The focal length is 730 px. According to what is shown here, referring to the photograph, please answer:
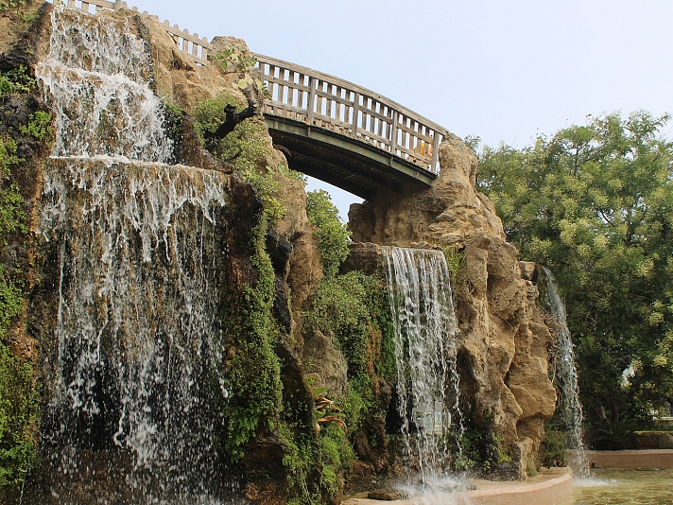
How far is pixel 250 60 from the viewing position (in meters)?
14.5

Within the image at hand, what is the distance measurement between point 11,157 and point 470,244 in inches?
358

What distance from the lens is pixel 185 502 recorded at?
8.80 meters

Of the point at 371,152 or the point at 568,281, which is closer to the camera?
the point at 371,152

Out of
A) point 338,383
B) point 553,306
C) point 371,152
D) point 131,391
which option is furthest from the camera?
point 553,306

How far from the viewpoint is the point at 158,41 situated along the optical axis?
13140mm

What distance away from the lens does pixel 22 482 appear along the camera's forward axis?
311 inches

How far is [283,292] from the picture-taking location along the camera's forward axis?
33.0 feet

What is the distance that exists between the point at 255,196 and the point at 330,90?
22.8ft

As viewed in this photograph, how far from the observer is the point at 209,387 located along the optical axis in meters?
9.26

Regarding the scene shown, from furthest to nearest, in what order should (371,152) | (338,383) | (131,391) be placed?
1. (371,152)
2. (338,383)
3. (131,391)

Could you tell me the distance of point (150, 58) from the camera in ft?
42.1

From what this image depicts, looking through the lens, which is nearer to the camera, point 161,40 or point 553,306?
point 161,40

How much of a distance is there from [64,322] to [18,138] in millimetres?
2385

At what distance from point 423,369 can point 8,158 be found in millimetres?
7837

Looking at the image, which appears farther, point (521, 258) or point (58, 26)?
point (521, 258)

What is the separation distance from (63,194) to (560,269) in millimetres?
15982

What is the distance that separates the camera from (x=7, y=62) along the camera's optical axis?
10620mm

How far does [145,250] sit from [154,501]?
3061 mm

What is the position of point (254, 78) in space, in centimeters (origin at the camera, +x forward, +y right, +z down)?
(1494, -167, -358)

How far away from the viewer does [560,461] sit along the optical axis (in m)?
16.6

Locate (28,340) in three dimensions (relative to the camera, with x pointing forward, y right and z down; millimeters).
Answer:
(8277, -3470, 998)

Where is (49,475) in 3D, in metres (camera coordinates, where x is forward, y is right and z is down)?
(8.43, -3.30, 2.56)
